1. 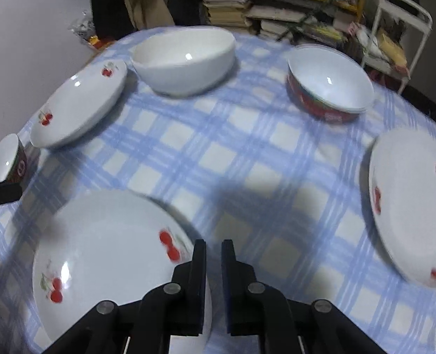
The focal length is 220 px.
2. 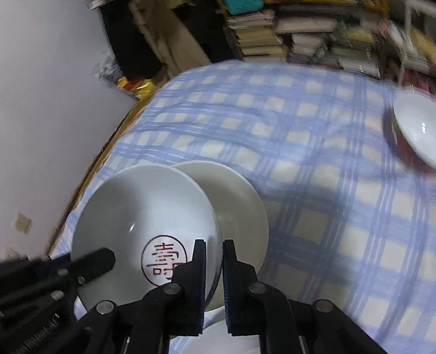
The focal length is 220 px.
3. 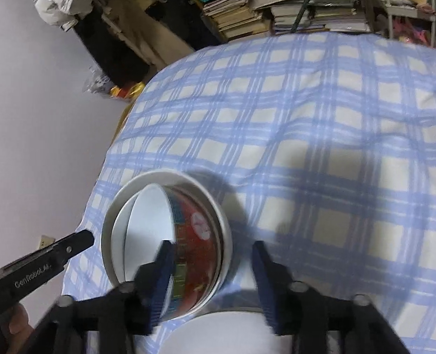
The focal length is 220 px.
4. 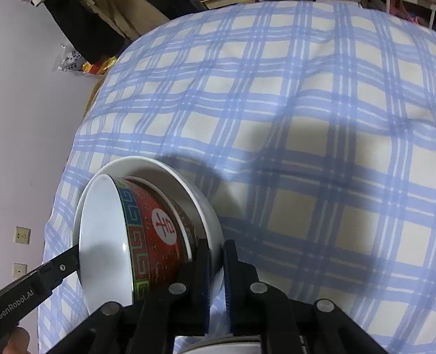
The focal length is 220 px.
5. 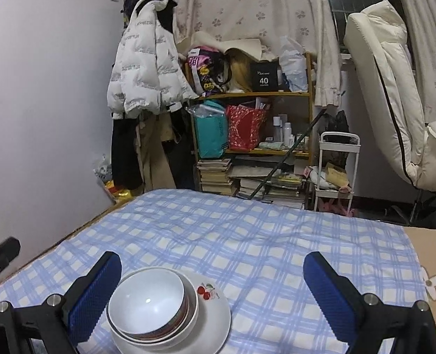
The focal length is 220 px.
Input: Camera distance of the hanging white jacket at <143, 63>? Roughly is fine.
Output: It's roughly 0.91m from the lens.
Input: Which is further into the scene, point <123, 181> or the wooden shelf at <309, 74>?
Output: It's point <123, 181>.
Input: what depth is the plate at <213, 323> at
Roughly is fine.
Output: Looks like 0.27m.
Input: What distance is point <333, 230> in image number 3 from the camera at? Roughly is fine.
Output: Estimated at 0.15m.
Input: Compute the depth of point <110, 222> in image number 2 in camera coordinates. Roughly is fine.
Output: Point <110, 222> in image number 2 sits about 0.15m away.
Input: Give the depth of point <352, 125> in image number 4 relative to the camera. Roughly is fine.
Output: Estimated at 0.13m.
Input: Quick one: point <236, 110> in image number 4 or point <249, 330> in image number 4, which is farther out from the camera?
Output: Probably point <236, 110> in image number 4.
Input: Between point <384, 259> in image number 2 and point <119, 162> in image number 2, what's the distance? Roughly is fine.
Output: That's roughly 0.42m.
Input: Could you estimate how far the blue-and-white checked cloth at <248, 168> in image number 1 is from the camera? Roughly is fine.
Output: Close to 0.21m.
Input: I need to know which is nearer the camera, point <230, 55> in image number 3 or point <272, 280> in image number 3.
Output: Point <272, 280> in image number 3 is nearer the lens.
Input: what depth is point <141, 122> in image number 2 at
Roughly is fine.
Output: Roughly 0.43m.
